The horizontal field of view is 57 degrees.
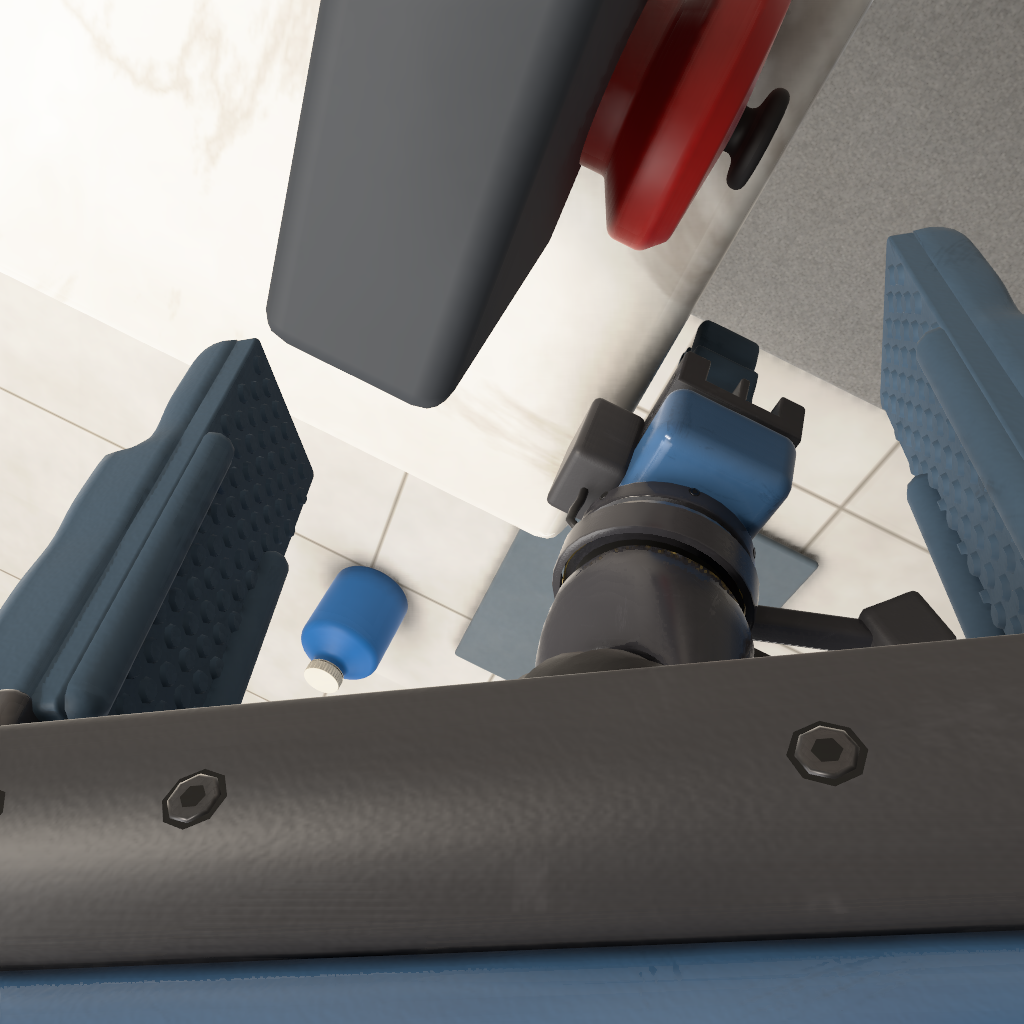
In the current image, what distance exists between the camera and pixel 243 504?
13.8 centimetres

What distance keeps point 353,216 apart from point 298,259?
0.063 feet

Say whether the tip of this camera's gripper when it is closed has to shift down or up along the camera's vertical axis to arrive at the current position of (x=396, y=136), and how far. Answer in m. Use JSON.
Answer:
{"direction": "up", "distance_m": 0.050}

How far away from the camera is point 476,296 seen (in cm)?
20.6

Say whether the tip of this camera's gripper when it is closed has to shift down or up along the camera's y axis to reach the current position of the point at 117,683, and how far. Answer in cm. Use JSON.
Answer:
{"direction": "down", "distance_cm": 4.1}

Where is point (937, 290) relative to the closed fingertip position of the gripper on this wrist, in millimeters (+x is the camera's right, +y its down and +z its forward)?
(45, -5, -31)

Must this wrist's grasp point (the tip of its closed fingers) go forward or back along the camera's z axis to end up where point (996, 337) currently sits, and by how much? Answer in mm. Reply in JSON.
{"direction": "back", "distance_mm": 44}

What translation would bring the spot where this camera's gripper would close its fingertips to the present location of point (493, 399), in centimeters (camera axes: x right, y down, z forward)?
(-1.7, -2.5, 25.2)

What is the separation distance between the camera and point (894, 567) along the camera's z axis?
1.389m

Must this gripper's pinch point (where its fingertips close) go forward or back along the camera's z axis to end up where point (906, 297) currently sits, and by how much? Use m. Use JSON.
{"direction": "back", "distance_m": 0.025}

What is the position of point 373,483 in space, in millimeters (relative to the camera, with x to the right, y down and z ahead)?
(-235, -48, 1614)

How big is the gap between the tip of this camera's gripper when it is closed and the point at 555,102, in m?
0.058

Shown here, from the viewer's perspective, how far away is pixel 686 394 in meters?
0.326

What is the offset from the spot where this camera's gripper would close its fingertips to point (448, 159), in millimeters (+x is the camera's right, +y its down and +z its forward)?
(-22, -45, 33)

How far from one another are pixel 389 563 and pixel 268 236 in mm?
1373

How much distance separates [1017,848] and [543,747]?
0.029 m

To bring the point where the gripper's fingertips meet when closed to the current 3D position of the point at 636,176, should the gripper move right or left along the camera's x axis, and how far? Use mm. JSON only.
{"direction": "right", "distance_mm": 22}

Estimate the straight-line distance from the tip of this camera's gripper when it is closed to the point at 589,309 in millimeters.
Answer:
217

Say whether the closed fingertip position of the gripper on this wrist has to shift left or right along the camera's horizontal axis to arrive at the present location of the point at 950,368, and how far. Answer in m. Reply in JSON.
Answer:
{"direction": "right", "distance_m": 0.040}

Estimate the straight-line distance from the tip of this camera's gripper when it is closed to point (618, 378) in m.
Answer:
0.230
